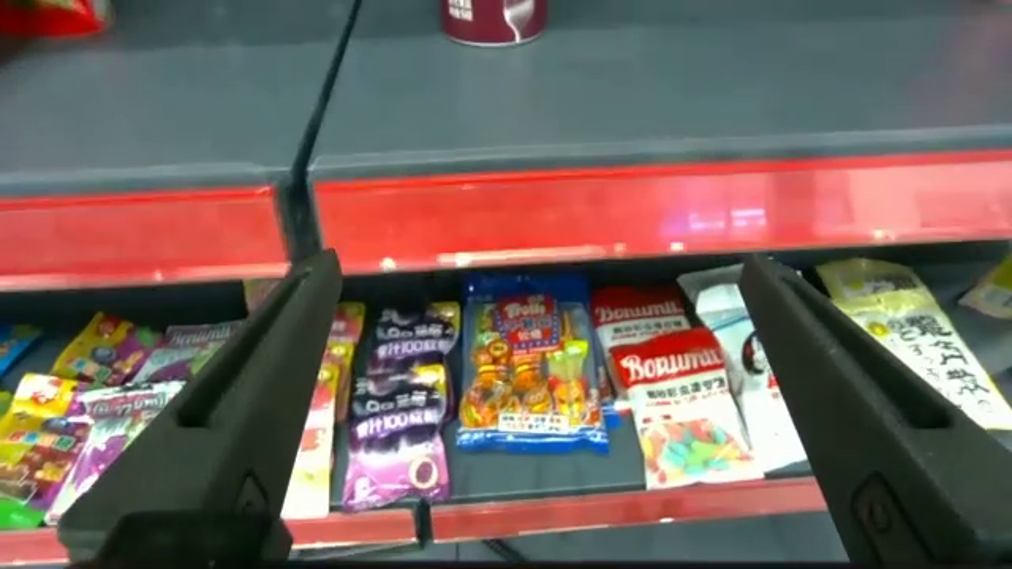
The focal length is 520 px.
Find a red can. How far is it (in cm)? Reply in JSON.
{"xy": [483, 22], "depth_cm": 29.4}
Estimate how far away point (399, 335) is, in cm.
64.5
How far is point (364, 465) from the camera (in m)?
0.539
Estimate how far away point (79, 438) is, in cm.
57.5
